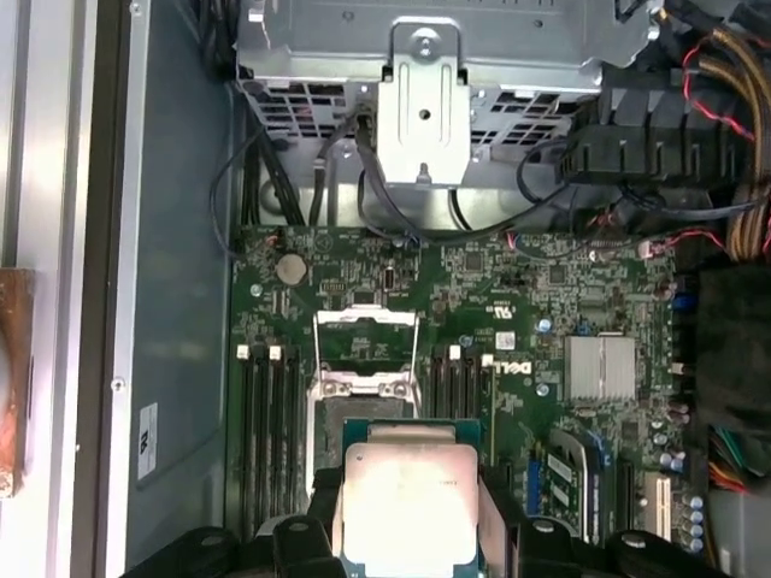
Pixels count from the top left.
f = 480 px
Before I pick it up, is the small heatsink wider than 2 cm? (Y/N)
Answer:
Y
Order the cpu and the small heatsink by distance to the camera: which is closest?
Answer:
the cpu
Calculate the distance from the open socket at (365, 349) to the small heatsink at (599, 367). No need to be exact.
Answer:
16 cm
Checking: how far is the open socket from my camera right now? No need to be exact.
Answer:
32 cm
